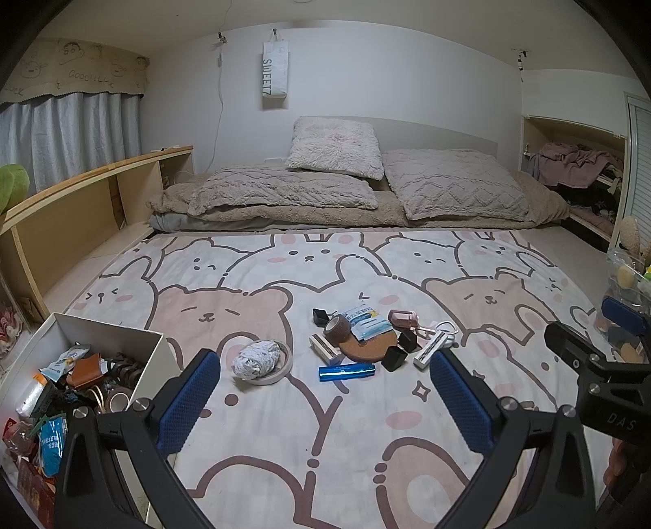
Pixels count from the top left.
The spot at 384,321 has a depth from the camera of 16.3 inches.
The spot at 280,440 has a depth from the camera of 9.9 inches.
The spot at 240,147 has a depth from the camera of 42.0 inches.
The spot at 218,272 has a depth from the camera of 22.9 inches.
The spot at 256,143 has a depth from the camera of 42.0 inches.
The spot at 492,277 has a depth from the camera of 21.5 inches.
